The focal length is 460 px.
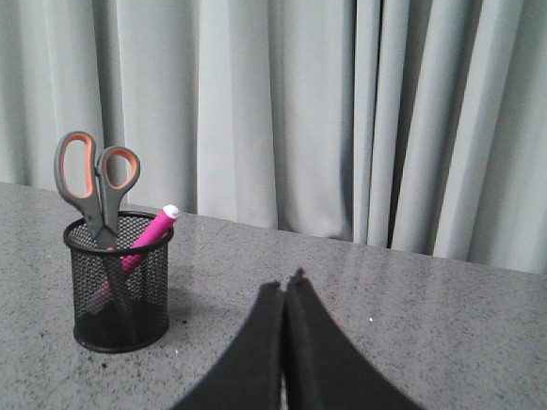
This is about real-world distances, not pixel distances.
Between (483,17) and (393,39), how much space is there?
108mm

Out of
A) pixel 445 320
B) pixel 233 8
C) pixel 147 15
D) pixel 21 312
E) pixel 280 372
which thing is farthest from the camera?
pixel 147 15

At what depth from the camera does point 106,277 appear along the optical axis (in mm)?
375

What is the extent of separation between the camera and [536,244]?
617mm

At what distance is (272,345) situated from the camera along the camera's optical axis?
0.083 metres

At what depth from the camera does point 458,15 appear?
1.861 feet

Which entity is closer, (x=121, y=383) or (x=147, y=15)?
(x=121, y=383)

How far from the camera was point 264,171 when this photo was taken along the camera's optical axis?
685 millimetres

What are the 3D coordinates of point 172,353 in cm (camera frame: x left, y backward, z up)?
(8.6, -40.4, -12.7)

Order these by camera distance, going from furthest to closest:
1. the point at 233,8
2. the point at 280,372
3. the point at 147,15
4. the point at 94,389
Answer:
the point at 147,15
the point at 233,8
the point at 94,389
the point at 280,372

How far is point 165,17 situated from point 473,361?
0.575m

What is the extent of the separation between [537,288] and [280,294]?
574 millimetres

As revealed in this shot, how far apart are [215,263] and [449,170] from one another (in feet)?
1.113

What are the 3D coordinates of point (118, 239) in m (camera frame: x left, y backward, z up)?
(0.148, -0.449, -0.033)

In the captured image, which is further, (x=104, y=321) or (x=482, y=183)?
(x=482, y=183)

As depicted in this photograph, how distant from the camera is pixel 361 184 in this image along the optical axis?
0.657 metres

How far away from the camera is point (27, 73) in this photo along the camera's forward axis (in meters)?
0.763

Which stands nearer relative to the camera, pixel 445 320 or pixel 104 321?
pixel 104 321

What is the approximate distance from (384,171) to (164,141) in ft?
1.100

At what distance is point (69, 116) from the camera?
0.715 m

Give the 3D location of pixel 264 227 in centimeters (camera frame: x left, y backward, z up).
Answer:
(1.4, -71.1, -3.4)

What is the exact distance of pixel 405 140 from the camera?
641mm

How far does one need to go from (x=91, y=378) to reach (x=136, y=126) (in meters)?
0.423
